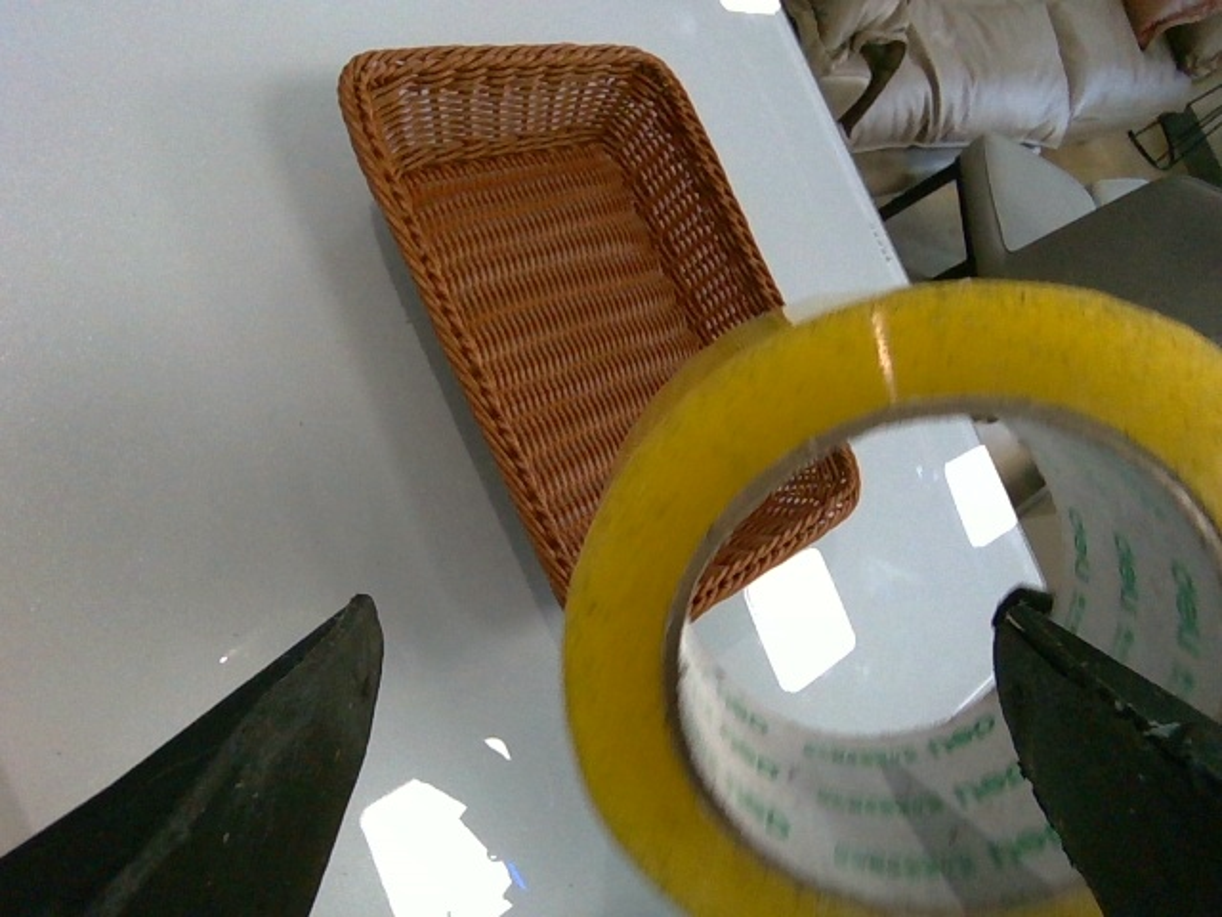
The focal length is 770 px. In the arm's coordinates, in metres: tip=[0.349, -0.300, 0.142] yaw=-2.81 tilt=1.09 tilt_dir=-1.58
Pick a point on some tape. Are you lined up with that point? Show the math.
Tape: pixel (753, 812)
Spot straight below the gripper: (630, 645)
Offset right in the image ≈ 0.030 m
Offset up in the image ≈ -0.022 m
Image right, in the arm's axes = (cos(yaw), sin(yaw)) = (cos(-2.81), sin(-2.81)) = (-0.946, -0.326)
Image up, in the arm's axes = (-sin(yaw), cos(yaw)) = (0.326, -0.946)
Move = offset right × image right + offset up × image up = 0.030 × (-0.946, -0.326) + (-0.022) × (0.326, -0.946) = (-0.036, 0.011) m
Target = tip + move = (0.349, -0.300) + (-0.036, 0.011) = (0.313, -0.289) m
Length of the move = √((-0.036)² + 0.011²) = 0.038 m
Lined up (within 0.02 m)? 0.038 ≥ 0.02, so no
